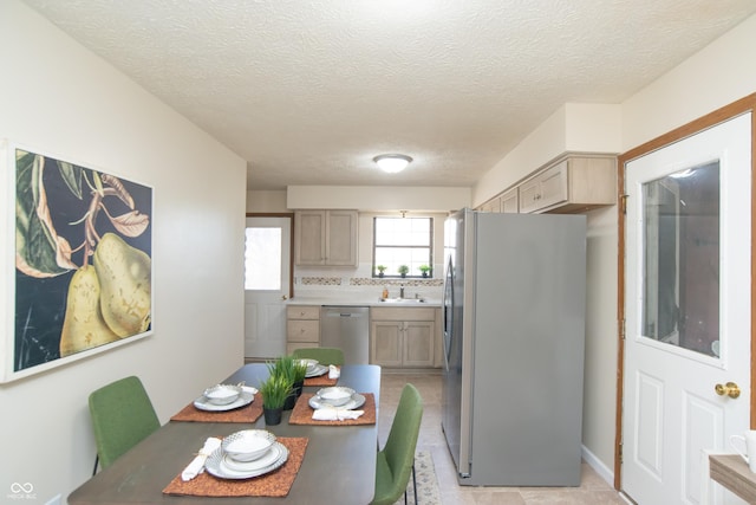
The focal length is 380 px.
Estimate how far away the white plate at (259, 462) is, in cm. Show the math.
Edge pixels: (223, 467), (288, 450)
True size ~ 21.6 cm
Size in pixels = sqrt((288 - 223)**2 + (467 - 450)**2) = 67 px
Distance = focal length * true size / size in pixels = 380 * 21.6 / 67 = 122.5 cm
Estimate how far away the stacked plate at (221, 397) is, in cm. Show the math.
Edge pixels: (193, 402), (254, 399)
True size ~ 28.4 cm
Size in pixels = sqrt((254 - 193)**2 + (402 - 399)**2) = 61 px
Distance = focal length * true size / size in pixels = 380 * 28.4 / 61 = 176.9 cm
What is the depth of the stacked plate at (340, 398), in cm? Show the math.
Edge pixels: (309, 399), (365, 400)
True size ~ 26.4 cm
Size in pixels = sqrt((365 - 309)**2 + (400 - 399)**2) = 56 px
Distance = focal length * true size / size in pixels = 380 * 26.4 / 56 = 179.1 cm
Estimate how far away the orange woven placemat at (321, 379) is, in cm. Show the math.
Edge pixels: (304, 381), (338, 378)
True size ~ 19.3 cm
Size in pixels = sqrt((338 - 304)**2 + (381 - 378)**2) = 34 px
Distance = focal length * true size / size in pixels = 380 * 19.3 / 34 = 215.7 cm
